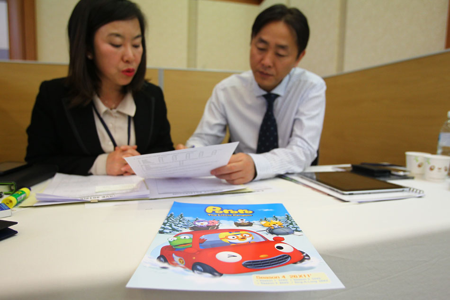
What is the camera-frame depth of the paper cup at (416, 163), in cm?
95.2
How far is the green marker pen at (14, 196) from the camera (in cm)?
56.3
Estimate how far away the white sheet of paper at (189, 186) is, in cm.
71.2
